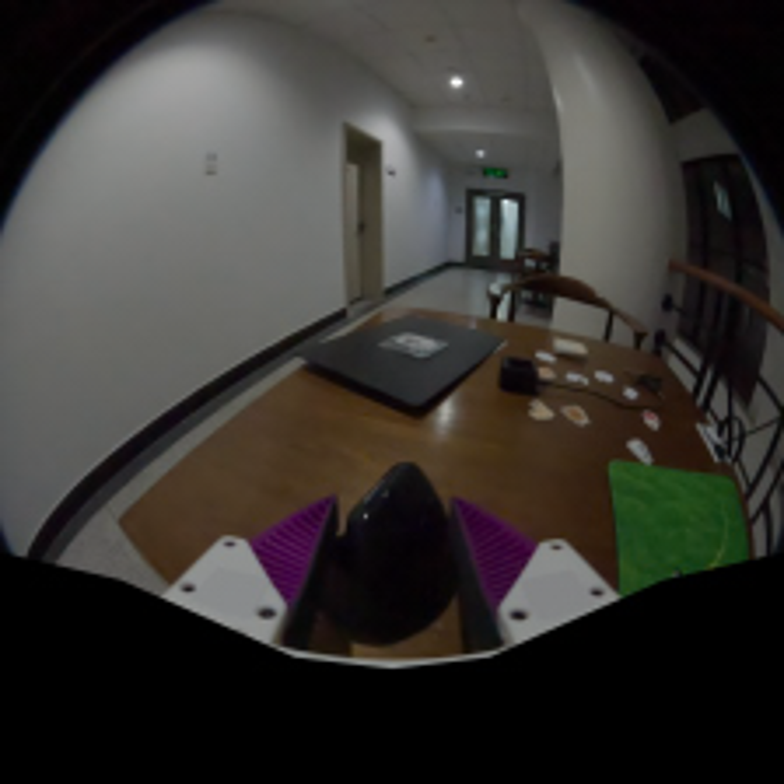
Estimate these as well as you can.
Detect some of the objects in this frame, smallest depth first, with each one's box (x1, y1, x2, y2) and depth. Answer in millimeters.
- small paper sticker: [626, 438, 654, 466]; 271 mm
- small paper sticker: [560, 406, 592, 427]; 334 mm
- small paper sticker: [528, 399, 556, 420]; 350 mm
- black power adapter: [500, 357, 539, 396]; 375 mm
- black laptop: [301, 315, 504, 410]; 433 mm
- wooden chair: [486, 273, 648, 350]; 1092 mm

